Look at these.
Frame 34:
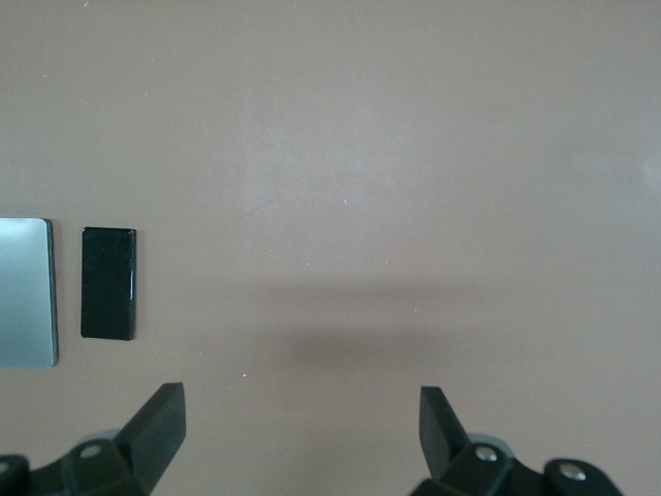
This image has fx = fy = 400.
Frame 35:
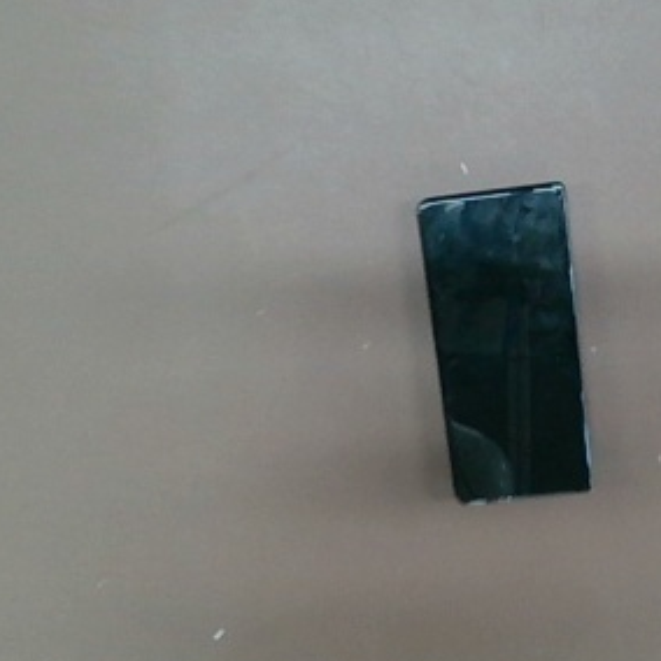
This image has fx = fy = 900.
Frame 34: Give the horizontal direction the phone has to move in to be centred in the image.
right
